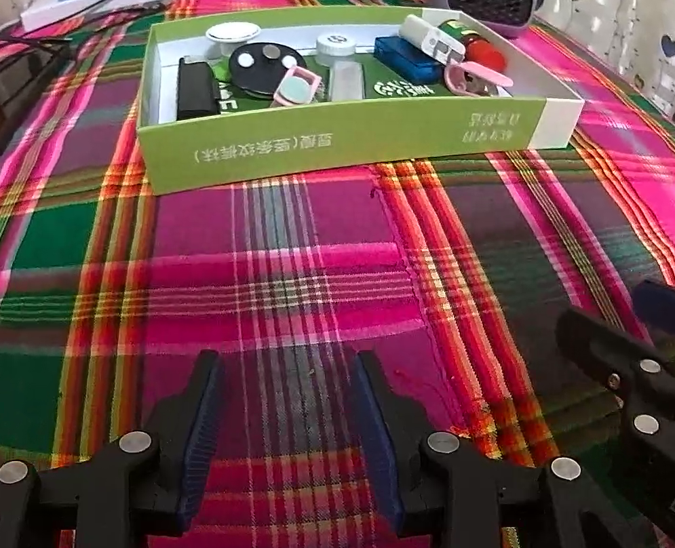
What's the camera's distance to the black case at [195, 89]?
Roughly 17.9 cm.
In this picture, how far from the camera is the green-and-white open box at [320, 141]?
Roughly 17.4 cm.
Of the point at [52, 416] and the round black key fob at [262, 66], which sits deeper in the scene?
The round black key fob at [262, 66].
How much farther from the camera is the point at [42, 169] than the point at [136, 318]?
Roughly 4.4 cm.
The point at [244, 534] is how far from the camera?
Roughly 9.6 cm.
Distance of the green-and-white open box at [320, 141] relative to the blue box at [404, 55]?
Roughly 12.8 cm.
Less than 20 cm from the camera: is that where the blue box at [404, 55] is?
No.
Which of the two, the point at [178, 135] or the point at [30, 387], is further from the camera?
The point at [178, 135].
